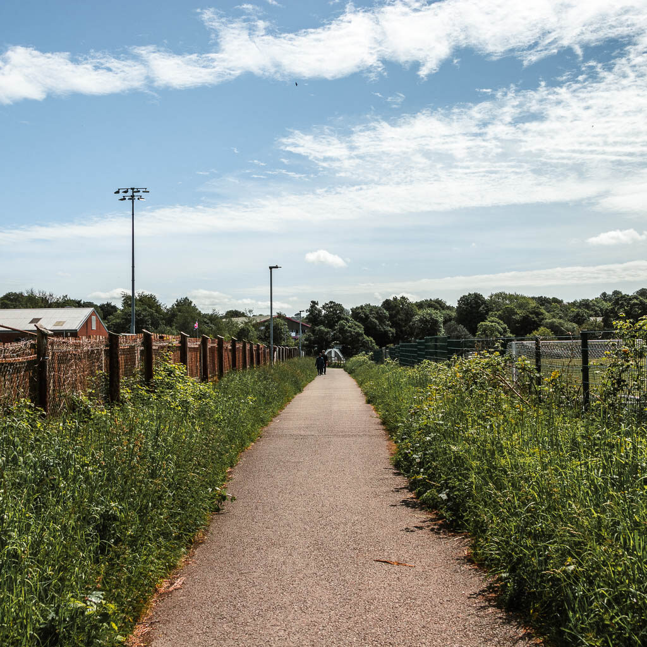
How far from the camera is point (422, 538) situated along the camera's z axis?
5.26 metres

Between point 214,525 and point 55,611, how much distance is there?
2.60 metres

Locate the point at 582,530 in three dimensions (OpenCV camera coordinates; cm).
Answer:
(151, 121, 376)

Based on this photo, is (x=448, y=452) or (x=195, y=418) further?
(x=195, y=418)

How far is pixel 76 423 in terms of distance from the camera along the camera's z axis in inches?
250

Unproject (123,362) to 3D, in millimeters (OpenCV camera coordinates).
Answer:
(-3135, 619, 10109)

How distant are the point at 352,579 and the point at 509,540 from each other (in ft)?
3.53

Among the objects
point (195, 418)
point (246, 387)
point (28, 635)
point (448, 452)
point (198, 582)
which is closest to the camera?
point (28, 635)

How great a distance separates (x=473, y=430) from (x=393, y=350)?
107 ft

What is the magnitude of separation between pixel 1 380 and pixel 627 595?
223 inches

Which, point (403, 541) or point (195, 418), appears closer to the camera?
point (403, 541)

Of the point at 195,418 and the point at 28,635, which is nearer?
the point at 28,635

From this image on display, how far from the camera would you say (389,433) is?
11.5 metres

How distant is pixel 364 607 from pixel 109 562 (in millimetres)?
1616

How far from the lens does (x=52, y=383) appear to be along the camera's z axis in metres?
7.44

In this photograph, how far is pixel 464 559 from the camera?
4742 millimetres

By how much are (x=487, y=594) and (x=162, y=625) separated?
199 centimetres

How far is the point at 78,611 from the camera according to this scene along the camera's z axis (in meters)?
3.24

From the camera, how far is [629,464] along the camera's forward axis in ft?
15.1

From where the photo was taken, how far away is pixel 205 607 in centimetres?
394

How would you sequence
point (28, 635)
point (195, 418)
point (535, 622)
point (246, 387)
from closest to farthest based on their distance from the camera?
1. point (28, 635)
2. point (535, 622)
3. point (195, 418)
4. point (246, 387)

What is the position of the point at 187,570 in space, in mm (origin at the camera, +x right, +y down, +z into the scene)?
(-975, 1771, 4617)

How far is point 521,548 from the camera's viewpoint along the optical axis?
4.00m
